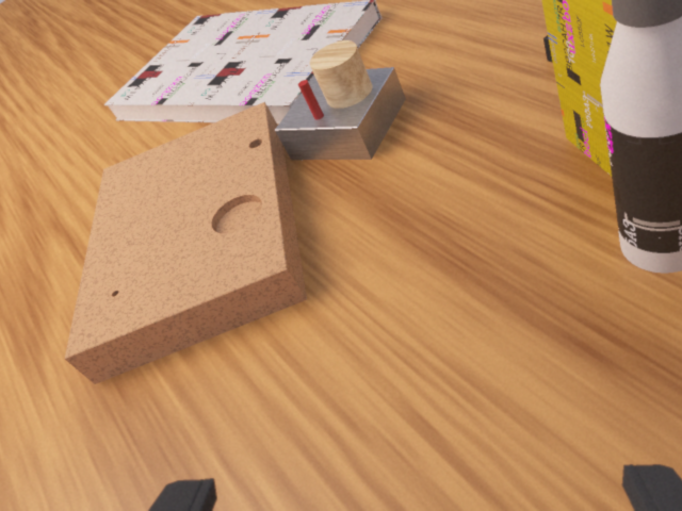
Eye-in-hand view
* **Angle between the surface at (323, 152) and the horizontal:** 90°
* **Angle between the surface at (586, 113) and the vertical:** 0°
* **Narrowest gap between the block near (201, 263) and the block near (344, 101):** 0.5 centimeters
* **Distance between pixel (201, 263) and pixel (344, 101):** 15.8 centimeters
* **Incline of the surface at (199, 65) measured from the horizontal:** 0°
